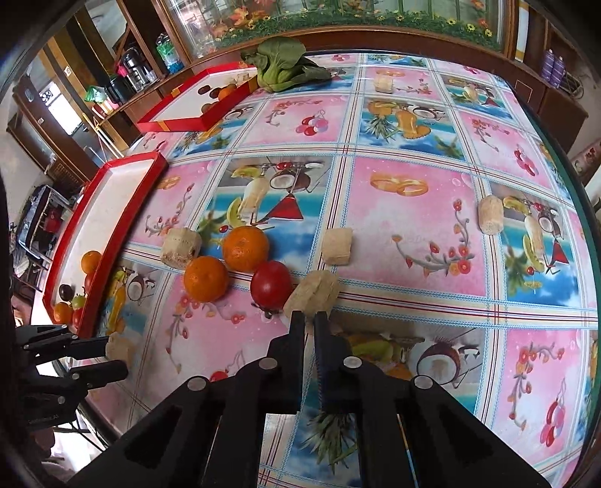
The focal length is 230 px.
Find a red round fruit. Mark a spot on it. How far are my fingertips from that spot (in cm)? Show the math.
Where the fingertips would meet: at (308, 322), depth ≈ 12.9 cm
Red round fruit: at (272, 282), depth ≈ 14.8 cm
Ahead = object depth − fingertip depth = 14.8 − 12.9 = 1.9 cm
Right of the fingertips ≈ -2.3 cm
Down from the fingertips ≈ -2.1 cm
Straight-line distance = √(ahead² + right² + down²) = √(1.9² + (-2.3)² + (-2.1)²) = 3.6 cm
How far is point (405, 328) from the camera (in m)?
0.14
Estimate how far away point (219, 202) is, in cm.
22.5
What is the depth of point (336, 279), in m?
0.15
